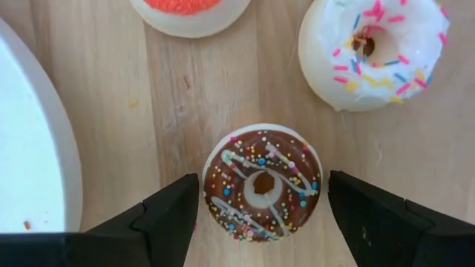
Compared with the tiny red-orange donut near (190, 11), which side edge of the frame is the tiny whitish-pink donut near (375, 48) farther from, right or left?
left
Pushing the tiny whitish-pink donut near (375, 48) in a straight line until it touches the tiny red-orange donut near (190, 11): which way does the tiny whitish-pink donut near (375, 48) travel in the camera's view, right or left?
left
